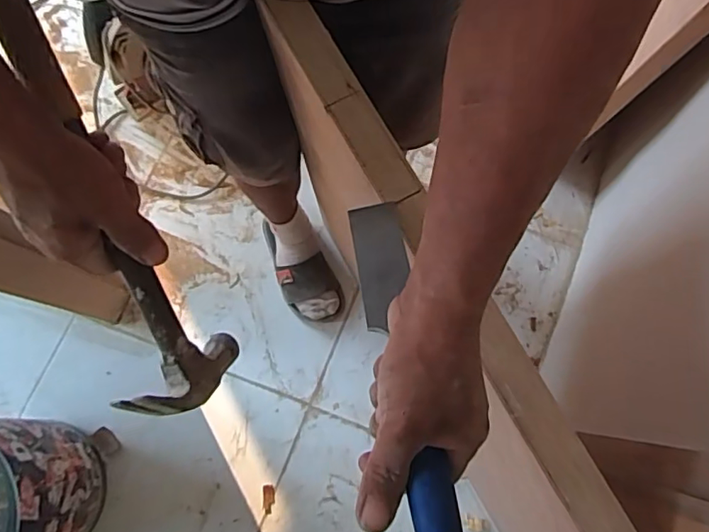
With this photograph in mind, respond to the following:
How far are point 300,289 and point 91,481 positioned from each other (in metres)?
0.501

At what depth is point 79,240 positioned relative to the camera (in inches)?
13.97

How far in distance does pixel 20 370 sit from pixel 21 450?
0.311 metres

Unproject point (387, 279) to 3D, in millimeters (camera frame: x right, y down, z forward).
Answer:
(25, 9, 382)

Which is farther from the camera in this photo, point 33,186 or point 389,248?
point 389,248

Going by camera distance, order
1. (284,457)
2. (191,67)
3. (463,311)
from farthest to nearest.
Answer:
(284,457) → (191,67) → (463,311)

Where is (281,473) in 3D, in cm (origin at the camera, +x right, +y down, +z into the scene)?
(-13.3, 39.4, 105.8)

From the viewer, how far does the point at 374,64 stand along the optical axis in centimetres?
58.2

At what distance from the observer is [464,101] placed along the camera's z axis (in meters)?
0.263

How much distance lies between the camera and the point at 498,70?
24.6 cm

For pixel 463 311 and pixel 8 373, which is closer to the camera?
pixel 463 311

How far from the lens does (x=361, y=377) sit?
3.597 feet

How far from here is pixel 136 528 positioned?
1052 millimetres

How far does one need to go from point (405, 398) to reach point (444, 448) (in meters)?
0.043

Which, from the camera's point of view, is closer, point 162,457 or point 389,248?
point 389,248

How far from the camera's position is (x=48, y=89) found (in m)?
0.358

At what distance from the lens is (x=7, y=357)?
3.785 feet

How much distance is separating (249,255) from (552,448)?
0.875 m

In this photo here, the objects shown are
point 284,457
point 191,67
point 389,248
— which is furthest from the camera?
point 284,457

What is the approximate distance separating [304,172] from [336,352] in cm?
37.8

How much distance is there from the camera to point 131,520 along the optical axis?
1.056m

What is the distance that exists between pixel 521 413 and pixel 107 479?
0.946 m

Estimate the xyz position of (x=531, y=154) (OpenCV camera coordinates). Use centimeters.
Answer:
(8.4, -5.2, 24.9)
